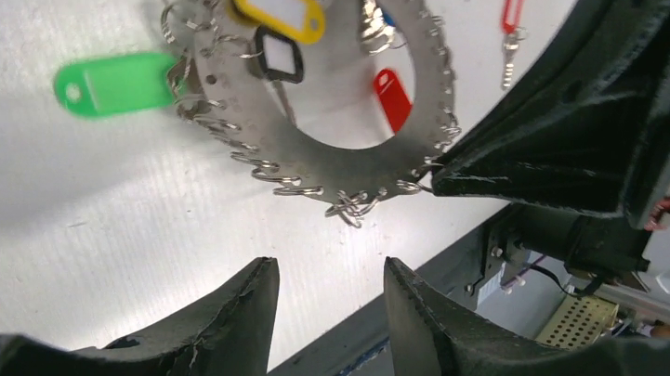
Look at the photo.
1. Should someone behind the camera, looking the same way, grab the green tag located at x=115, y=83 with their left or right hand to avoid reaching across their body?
left
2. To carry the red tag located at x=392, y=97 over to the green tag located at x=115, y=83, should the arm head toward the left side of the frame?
yes
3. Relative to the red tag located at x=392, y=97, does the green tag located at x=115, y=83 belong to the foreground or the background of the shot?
the foreground
